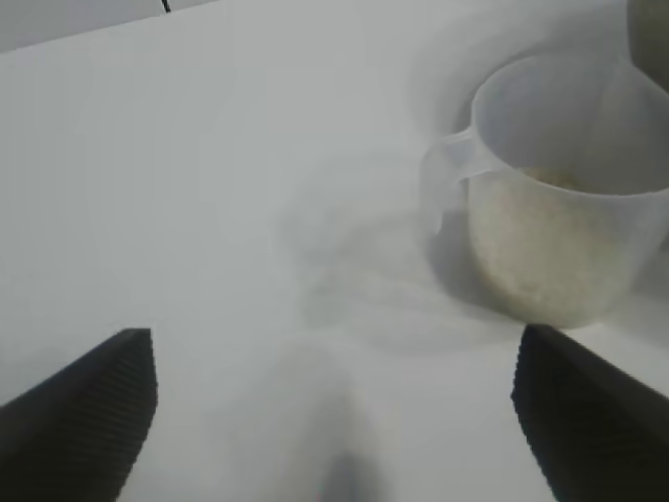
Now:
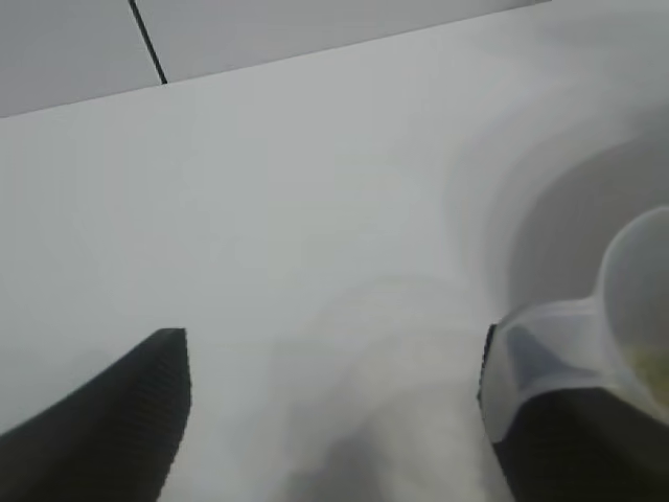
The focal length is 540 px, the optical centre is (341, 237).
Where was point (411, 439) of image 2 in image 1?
[379, 239]
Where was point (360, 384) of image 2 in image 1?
[342, 211]
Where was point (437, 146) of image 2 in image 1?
[395, 49]
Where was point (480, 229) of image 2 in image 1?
[428, 106]
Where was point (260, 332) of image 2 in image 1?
[266, 185]
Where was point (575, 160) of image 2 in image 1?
[502, 53]
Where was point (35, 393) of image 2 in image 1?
[100, 235]
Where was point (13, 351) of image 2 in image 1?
[75, 211]
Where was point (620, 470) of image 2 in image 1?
on the gripper
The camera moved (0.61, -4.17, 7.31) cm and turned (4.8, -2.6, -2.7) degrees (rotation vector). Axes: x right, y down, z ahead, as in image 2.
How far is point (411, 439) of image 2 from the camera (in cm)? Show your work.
Match in image 1: (379, 239)
Lens distortion: small
With the camera's turn undone = (379, 239) rotated by (-4.8, 2.6, 2.7) degrees = (403, 287)
Disparity in y = 287 - 439 = -152 px
Pixels from centre = 287 - 237 = 50 px
Depth = (focal length × move down - pixels from centre × move ahead) / disparity = (540 × (-4.17) - 50 × 7.31) / (-152) = (-2251.8 - 365.5) / (-152) = -2617.3 / (-152) = 17.2 cm
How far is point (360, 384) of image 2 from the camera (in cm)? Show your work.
Match in image 1: (342, 211)
Lens distortion: small
With the camera's turn undone = (342, 211) rotated by (-4.8, 2.6, 2.7) degrees = (367, 257)
Disparity in y = 257 - 384 = -127 px
Pixels from centre = 257 - 237 = 20 px
Depth = (focal length × move down - pixels from centre × move ahead) / disparity = (540 × (-4.17) - 20 × 7.31) / (-127) = (-2251.8 - 146.2) / (-127) = -2398 / (-127) = 18.9 cm
